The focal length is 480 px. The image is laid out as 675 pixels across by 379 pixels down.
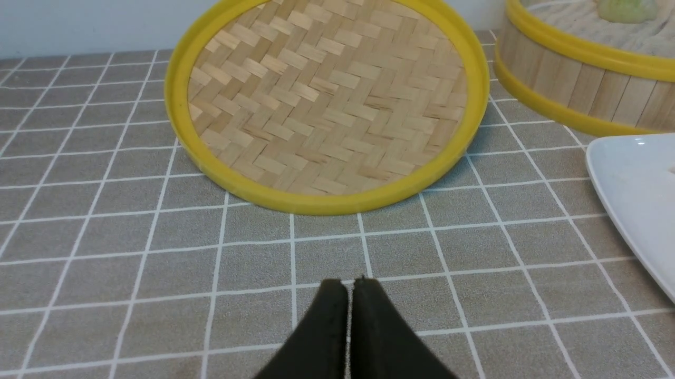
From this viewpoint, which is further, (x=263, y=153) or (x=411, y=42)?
(x=411, y=42)

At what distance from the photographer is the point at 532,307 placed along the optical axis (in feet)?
0.906

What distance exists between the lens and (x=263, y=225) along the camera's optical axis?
0.326 m

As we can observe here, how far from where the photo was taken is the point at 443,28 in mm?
415

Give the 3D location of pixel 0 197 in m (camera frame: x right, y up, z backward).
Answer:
(-0.243, -0.001, -0.343)

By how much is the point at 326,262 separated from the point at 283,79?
172 millimetres

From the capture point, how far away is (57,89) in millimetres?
458

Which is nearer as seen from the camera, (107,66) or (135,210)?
(135,210)

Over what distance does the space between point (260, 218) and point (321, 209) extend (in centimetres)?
4.3

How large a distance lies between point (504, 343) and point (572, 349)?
1.40 inches

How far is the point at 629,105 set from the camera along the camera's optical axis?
376mm

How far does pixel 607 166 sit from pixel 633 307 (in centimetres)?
11.3

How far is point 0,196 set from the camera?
344mm

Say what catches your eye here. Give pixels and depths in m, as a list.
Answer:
- lid [326, 100]: 0.392 m

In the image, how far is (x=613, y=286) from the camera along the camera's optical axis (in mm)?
287

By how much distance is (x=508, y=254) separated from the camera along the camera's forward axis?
30.7 cm

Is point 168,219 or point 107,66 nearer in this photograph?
point 168,219

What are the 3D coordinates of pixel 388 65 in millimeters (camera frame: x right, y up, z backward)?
(43, 114, -413)
